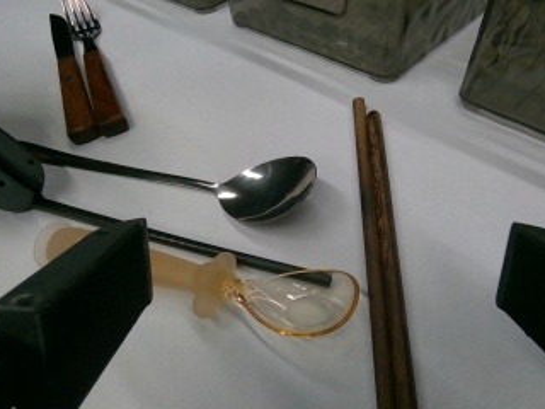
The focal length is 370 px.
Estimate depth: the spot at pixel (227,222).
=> Approx. 166 mm
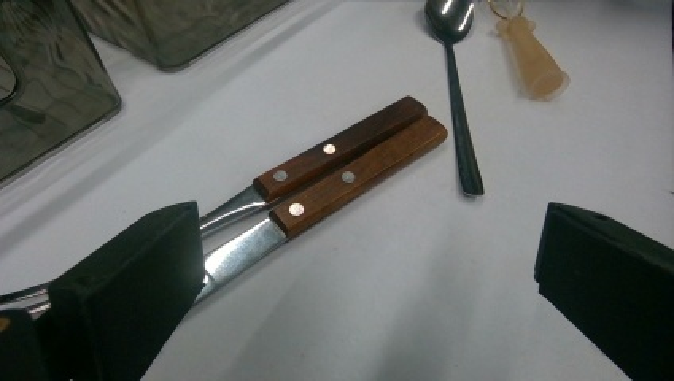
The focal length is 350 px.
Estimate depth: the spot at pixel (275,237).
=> Approx. 136 mm
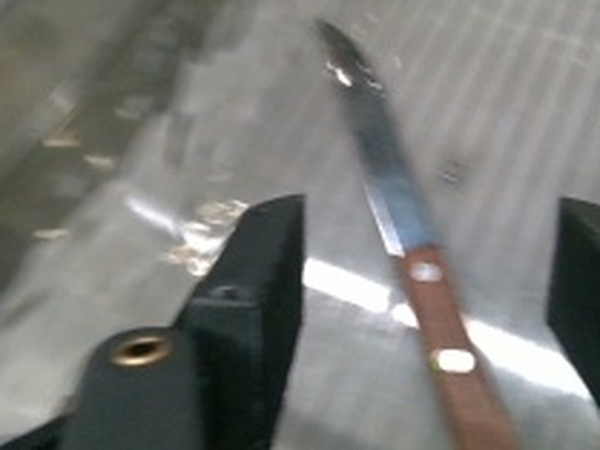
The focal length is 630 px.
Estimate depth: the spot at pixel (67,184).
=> Approx. 215 mm
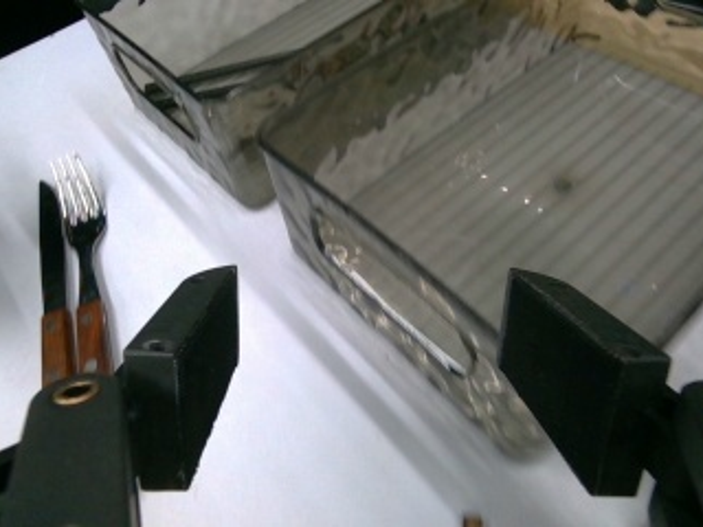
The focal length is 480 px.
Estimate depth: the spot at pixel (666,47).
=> Approx. 296 mm
